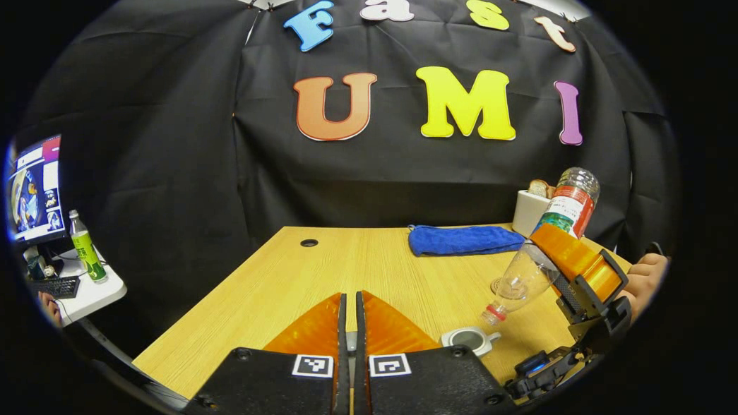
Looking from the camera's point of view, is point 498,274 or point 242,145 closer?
point 498,274

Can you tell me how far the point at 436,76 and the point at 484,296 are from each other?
2.476ft

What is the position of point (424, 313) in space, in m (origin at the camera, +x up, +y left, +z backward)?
(-0.208, -0.098, -0.346)

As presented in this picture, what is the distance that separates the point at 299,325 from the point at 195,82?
950 mm

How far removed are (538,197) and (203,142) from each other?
1150mm

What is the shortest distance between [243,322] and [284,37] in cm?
117.1

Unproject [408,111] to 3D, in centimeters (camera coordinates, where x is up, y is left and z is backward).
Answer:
(36.5, -13.8, -69.3)

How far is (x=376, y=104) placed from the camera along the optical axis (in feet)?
2.320

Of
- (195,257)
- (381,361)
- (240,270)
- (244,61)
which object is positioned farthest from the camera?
(244,61)

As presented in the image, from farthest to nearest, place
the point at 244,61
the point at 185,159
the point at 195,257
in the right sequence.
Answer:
the point at 244,61 → the point at 195,257 → the point at 185,159

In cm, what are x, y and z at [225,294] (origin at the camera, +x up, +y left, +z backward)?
(-19.4, 27.1, -34.1)

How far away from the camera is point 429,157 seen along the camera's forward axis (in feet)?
2.319

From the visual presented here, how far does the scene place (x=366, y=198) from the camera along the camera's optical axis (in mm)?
767

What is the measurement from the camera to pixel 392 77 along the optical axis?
0.679 m

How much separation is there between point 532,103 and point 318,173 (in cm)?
85.9

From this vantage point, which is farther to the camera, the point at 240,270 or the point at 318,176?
the point at 318,176

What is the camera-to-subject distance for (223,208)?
734 mm

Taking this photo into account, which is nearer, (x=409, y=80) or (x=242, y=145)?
(x=409, y=80)

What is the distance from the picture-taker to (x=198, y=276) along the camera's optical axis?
24.89 inches

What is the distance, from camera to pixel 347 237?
0.702 m

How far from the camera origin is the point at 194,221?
62.5 centimetres

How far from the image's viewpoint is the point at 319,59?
704 mm

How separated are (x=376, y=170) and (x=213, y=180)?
0.598 meters
